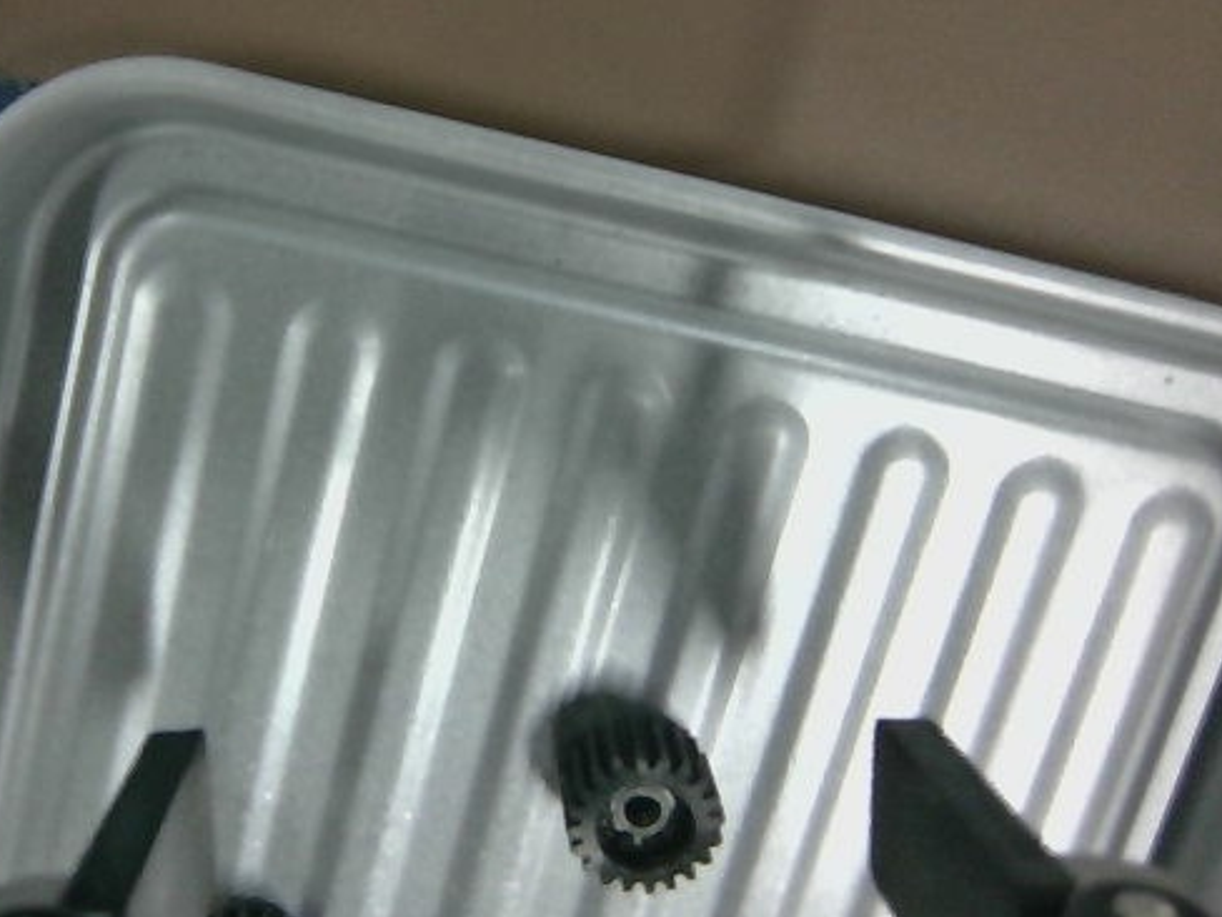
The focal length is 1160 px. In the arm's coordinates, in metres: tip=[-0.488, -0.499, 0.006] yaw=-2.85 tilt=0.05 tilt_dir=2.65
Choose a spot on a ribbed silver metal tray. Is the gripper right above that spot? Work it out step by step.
Ribbed silver metal tray: at (346, 432)
Going straight down, the gripper lands at: (533, 753)
Error right in the picture ≈ -0.024 m
Error up in the picture ≈ 0.048 m
Picture right, in the arm's axes = (cos(yaw), sin(yaw)) = (cos(-2.85), sin(-2.85)) = (-0.958, -0.287)
Picture up, in the arm's axes = (-sin(yaw), cos(yaw)) = (0.287, -0.958)
Move = error right × picture right + error up × picture up = -0.024 × (-0.958, -0.287) + 0.048 × (0.287, -0.958) = (0.037, -0.039) m
Target = tip + move = (-0.488, -0.499) + (0.037, -0.039) = (-0.451, -0.538) m
Length of the move = √(0.037² + (-0.039)²) = 0.054 m
Lined up (within 0.02 m)? 0.054 ≥ 0.02, so no
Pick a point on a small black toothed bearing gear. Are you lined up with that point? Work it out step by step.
Small black toothed bearing gear: at (639, 800)
Going straight down, the gripper lands at: (533, 753)
Error right in the picture ≈ 0.014 m
Error up in the picture ≈ -0.004 m
Picture right, in the arm's axes = (cos(yaw), sin(yaw)) = (cos(-2.85), sin(-2.85)) = (-0.958, -0.287)
Picture up, in the arm's axes = (-sin(yaw), cos(yaw)) = (0.287, -0.958)
Move = error right × picture right + error up × picture up = 0.014 × (-0.958, -0.287) + (-0.004) × (0.287, -0.958) = (-0.015, 0.000) m
Target = tip + move = (-0.488, -0.499) + (-0.015, 0.000) = (-0.503, -0.499) m
Length of the move = √((-0.015)² + 0.000²) = 0.015 m
Lined up (within 0.02 m)? 0.015 < 0.02, so yes
